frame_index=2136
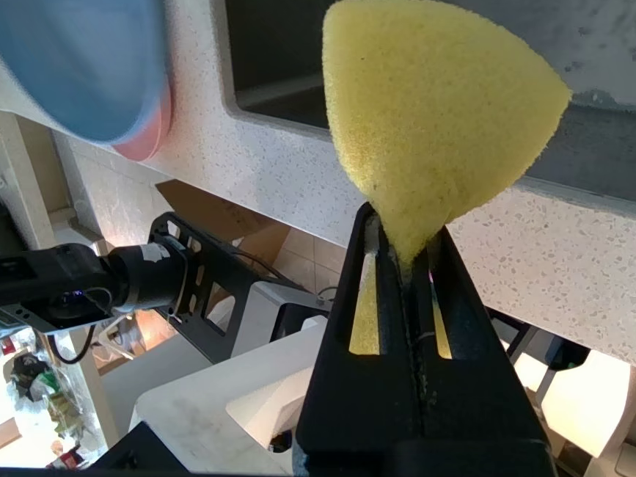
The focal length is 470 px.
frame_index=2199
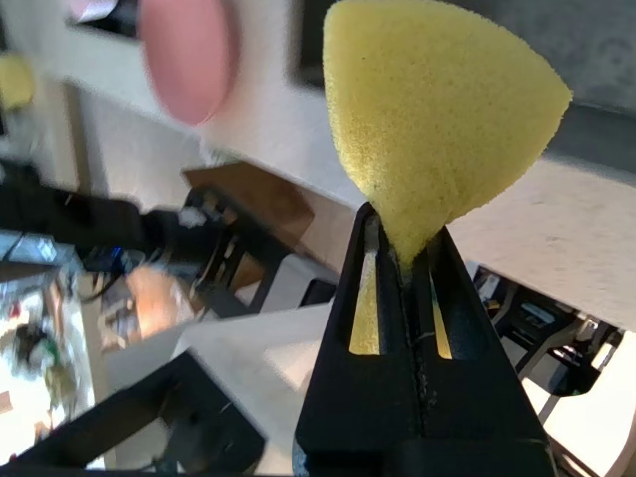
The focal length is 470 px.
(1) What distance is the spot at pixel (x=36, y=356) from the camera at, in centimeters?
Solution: 167.9
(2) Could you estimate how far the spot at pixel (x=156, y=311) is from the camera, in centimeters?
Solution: 347.7
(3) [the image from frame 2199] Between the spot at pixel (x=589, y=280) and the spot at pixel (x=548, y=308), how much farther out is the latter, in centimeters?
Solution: 68.2
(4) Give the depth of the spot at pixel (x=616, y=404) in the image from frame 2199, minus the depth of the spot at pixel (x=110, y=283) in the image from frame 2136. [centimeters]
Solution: 35.6
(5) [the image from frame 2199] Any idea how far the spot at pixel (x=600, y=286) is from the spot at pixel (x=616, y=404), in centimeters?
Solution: 82.6
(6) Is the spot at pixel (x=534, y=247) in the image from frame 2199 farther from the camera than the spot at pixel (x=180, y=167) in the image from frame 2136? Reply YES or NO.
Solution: NO
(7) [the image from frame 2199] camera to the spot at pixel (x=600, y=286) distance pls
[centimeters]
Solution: 31.9
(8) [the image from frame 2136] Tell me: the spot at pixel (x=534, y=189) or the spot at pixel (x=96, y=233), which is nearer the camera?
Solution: spot at pixel (x=534, y=189)
